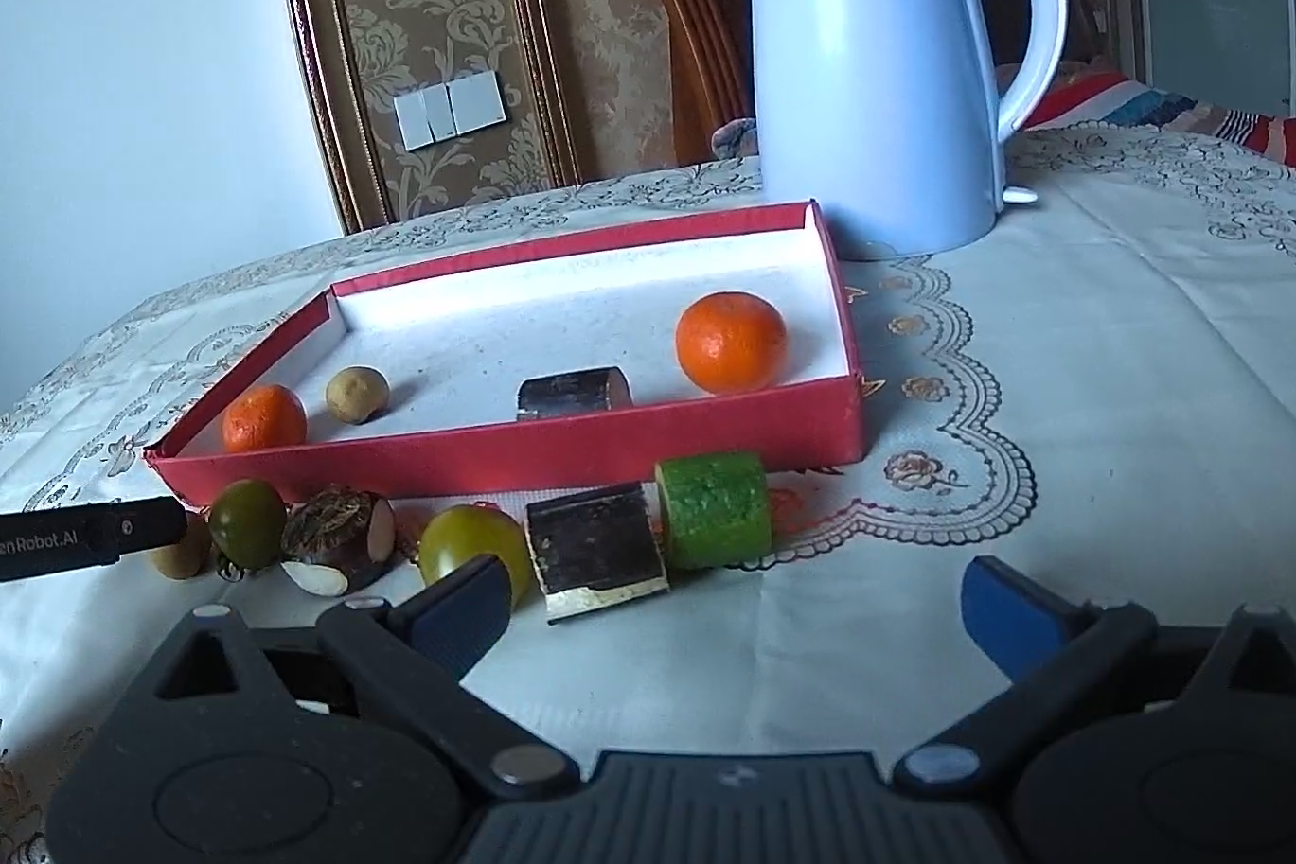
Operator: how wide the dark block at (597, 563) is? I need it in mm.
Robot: 33
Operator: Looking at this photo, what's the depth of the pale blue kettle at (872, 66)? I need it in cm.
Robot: 35.1
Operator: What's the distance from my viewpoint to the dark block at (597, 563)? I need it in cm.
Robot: 17.5
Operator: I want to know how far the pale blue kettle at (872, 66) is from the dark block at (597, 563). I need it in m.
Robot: 0.302
